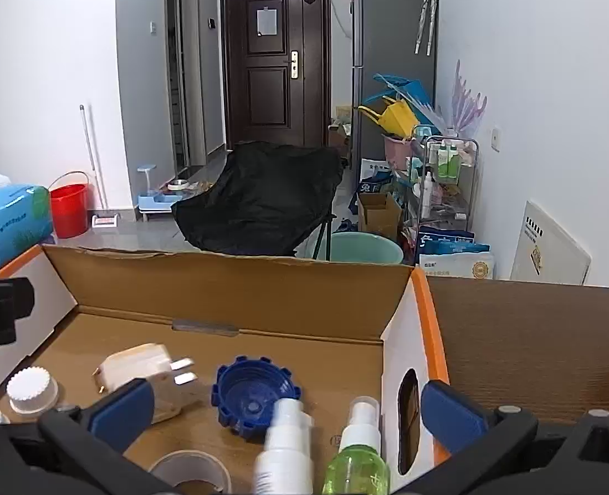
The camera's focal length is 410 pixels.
Q1. Is the surface at (251, 173) less than 370 centimeters from the camera? (yes/no)
A1. yes

Q2. how much behind the surface at (29, 347) is the surface at (548, 239)
Answer in centimeters. Round it. Leave out the unit.
A2. 77

Q3. Which is farther out, the surface at (537, 107) or the surface at (118, 92)?
A3. surface at (118, 92)

Q4. Compute the depth of the surface at (180, 281) in camera coordinates. Answer in centimeters. Round it. Leave out the unit.
A4. 32

Q5. is the surface at (184, 177) further away than 200 centimeters from cam
(yes/no)
A5. yes

